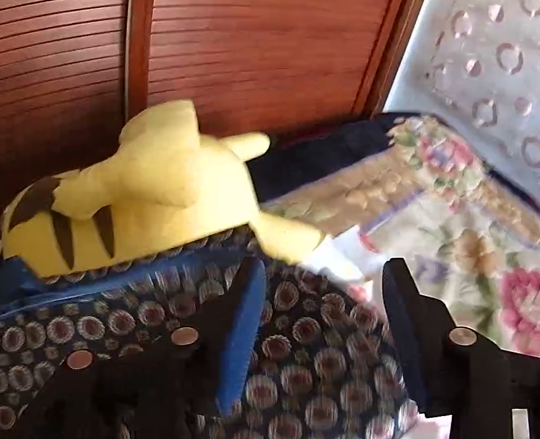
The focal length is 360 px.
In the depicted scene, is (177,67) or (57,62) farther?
(177,67)

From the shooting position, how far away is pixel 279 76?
785mm

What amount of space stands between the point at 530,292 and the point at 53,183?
0.862 meters

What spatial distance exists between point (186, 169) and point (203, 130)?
44.2 cm

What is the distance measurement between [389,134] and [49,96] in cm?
78.8

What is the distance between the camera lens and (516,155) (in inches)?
55.10

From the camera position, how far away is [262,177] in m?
0.656

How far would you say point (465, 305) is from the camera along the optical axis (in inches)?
22.68

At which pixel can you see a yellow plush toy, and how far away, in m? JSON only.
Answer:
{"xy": [150, 200], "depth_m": 0.370}

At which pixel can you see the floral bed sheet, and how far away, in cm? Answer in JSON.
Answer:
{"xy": [532, 277], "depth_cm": 65.4}

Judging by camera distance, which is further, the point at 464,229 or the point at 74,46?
the point at 464,229

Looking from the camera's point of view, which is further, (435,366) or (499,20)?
(499,20)

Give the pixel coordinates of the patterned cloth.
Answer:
(315, 371)

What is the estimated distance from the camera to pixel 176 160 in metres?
0.353

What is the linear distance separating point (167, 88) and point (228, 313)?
649 millimetres

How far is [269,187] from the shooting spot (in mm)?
643

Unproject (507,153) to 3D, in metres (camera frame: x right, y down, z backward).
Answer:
(1.123, -0.292, -1.441)

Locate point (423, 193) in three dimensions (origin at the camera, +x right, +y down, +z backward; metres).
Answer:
(0.347, -0.055, -0.774)

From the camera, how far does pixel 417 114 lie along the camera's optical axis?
100.7 centimetres

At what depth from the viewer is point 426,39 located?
62.96 inches
